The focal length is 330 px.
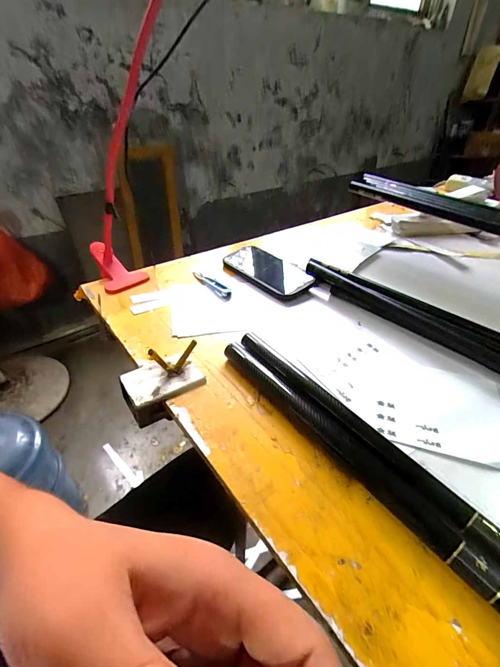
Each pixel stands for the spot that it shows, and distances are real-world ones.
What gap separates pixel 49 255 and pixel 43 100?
1.683ft

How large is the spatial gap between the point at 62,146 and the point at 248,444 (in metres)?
1.381

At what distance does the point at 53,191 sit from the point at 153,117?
50.9cm

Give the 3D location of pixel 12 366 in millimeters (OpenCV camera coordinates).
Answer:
(-888, 129, 1232)

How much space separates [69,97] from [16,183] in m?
0.346

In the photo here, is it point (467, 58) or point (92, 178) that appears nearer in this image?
point (92, 178)

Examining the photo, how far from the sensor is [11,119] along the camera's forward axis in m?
1.112

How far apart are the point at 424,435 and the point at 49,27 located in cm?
147.0

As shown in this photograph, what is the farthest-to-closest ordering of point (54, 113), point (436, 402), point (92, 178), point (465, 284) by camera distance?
1. point (92, 178)
2. point (54, 113)
3. point (465, 284)
4. point (436, 402)

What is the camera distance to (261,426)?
1.082ft

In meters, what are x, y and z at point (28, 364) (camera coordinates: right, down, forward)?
(-0.849, 0.123, 1.260)

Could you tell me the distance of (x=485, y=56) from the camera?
1944 mm

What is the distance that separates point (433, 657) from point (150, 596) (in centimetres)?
21.6

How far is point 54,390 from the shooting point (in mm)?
1209

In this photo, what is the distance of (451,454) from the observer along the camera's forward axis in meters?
0.314

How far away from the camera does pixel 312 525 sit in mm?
260

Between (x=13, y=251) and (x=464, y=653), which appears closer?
(x=464, y=653)

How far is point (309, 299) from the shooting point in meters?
0.529

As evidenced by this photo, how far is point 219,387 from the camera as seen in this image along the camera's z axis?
0.369 metres

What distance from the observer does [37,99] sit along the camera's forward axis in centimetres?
113.5

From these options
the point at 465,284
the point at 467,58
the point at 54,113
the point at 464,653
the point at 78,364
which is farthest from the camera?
the point at 467,58

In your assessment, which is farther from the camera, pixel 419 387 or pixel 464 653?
pixel 419 387

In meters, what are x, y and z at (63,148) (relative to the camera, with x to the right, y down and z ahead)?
(-0.678, -0.670, 1.231)
